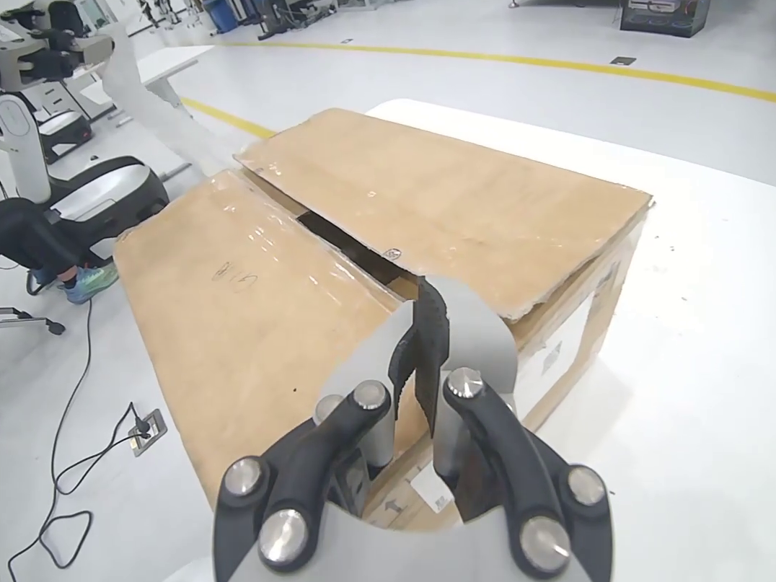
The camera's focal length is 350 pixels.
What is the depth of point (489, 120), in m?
0.584
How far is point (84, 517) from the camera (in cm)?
94.3
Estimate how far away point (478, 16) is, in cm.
296.0
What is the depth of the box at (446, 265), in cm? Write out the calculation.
Physical size ~ 27.2 cm
Opposite edges: (143, 336), (642, 220)
Size in the image = sqrt((642 - 143)**2 + (336 - 220)**2) = 512 px
Distance = focal length * physical size / size in the image = 350 * 27.2 / 512 = 18.6 cm
